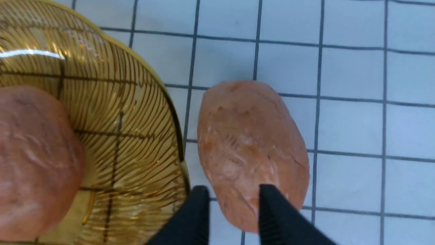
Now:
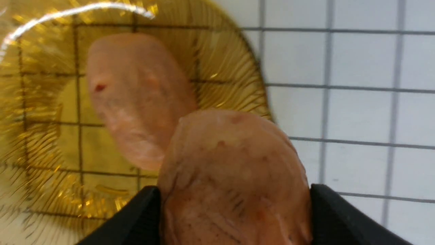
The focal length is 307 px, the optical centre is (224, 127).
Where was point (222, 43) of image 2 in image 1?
[147, 96]
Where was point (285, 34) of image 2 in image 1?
hidden
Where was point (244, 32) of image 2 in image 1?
[171, 88]
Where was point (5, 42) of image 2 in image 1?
out of view
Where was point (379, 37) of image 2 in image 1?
[297, 100]
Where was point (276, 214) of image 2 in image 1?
moved
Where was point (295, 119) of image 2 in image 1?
hidden
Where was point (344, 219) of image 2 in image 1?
on the gripper
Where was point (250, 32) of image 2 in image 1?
[177, 89]
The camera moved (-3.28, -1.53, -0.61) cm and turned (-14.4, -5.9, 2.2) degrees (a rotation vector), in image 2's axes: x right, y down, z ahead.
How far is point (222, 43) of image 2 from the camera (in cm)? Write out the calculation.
Same point in image 1: (147, 96)
Lens distortion: small
Corrected for the turn = (147, 96) rotated by (14.4, 5.9, -2.2) degrees = (174, 18)
Parallax in x = 174 − 222 = -48 px
Pixels from centre = 174 − 224 = -50 px
Depth = (focal length × move right − pixels from centre × move ahead) / parallax = (307 × (-3.28) − (-50) × (-0.61)) / (-48) = (-1006.96 − 30.5) / (-48) = -1037.46 / (-48) = 21.6 cm
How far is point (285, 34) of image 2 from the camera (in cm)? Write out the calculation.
Same point in image 1: hidden, so can't triangulate
Depth by eye ≈ 22.0 cm
